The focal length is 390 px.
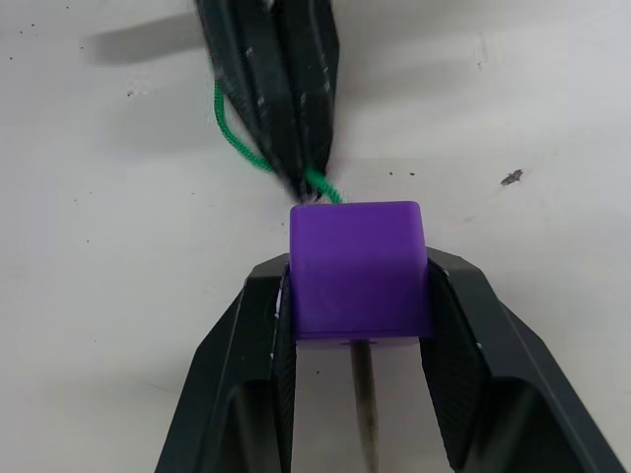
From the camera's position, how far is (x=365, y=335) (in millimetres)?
75

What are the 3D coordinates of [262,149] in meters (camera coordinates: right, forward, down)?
(-0.013, 0.097, -0.021)

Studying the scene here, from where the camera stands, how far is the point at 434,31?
0.12m

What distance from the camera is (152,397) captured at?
96 mm

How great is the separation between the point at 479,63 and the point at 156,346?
0.415ft

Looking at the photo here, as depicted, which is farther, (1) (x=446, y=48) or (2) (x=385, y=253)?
(1) (x=446, y=48)

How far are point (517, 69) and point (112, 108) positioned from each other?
0.422ft

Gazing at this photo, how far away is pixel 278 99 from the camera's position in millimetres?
91

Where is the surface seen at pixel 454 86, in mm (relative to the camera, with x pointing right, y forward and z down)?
(43, 118, -45)

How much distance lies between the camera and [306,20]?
91 millimetres

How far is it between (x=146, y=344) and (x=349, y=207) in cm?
6.5

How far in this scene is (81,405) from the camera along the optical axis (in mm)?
96

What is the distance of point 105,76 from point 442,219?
0.12m

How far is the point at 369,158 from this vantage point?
11.1cm

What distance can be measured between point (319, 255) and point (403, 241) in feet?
0.06

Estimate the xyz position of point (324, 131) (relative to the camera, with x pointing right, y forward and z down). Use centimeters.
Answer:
(0.2, 9.7, -2.6)

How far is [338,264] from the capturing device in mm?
80

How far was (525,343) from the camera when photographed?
6.1 cm

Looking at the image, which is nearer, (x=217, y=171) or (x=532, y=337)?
(x=532, y=337)

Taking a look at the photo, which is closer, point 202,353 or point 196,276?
point 202,353
